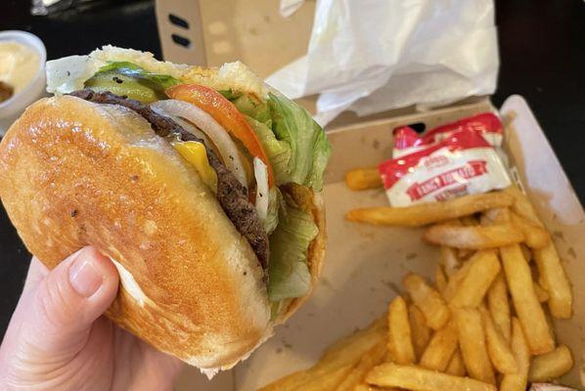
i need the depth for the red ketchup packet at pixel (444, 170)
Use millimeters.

The scene depth at the red ketchup packet at pixel (444, 170) is 504 mm.

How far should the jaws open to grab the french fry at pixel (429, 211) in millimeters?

From the image, the width of the french fry at pixel (429, 211) is estimated at 10 mm.

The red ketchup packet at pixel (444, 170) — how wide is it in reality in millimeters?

A gripper closing on the red ketchup packet at pixel (444, 170) needs an opening of about 41 mm.

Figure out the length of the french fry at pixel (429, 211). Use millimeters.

Tip to tip, the french fry at pixel (429, 211) measures about 92 mm.

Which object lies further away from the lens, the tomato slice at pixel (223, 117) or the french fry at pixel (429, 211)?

Seen from the camera, of the tomato slice at pixel (223, 117) and the french fry at pixel (429, 211) the further one is the french fry.

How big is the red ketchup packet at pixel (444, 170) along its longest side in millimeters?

The longest visible dimension of the red ketchup packet at pixel (444, 170) is 69 mm.

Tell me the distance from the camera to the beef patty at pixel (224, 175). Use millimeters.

From where the picture was taken, the beef patty at pixel (224, 175) is about 329 mm away.

